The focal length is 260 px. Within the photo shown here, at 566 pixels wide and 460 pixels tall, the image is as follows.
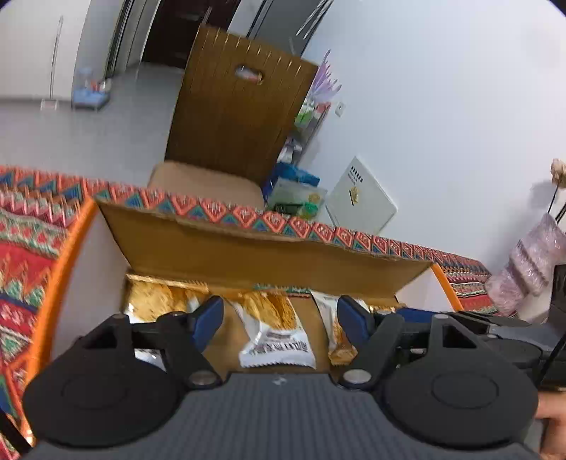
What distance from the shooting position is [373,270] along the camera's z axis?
234 mm

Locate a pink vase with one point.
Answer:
(530, 261)

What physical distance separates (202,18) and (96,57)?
2.011m

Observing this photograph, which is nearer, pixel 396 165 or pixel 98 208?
pixel 98 208

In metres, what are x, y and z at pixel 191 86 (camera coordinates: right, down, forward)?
(-0.264, -0.437, 0.654)

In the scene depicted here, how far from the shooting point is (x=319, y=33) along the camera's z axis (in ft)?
6.158

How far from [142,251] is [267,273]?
9.8cm

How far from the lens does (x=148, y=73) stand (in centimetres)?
279.9

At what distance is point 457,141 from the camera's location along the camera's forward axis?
742mm

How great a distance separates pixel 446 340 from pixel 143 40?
456.7 centimetres

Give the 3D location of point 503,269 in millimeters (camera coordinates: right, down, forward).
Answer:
(510, 77, 444)

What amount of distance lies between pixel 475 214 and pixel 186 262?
2.737ft

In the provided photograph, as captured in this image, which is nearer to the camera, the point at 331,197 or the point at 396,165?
the point at 396,165

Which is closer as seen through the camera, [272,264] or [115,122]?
[272,264]

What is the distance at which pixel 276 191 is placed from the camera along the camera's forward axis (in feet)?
4.527

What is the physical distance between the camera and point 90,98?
1.596 m

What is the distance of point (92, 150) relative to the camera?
4.405 ft

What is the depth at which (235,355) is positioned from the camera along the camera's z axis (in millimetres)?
171

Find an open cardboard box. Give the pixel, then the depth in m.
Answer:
[265,254], 0.194 m
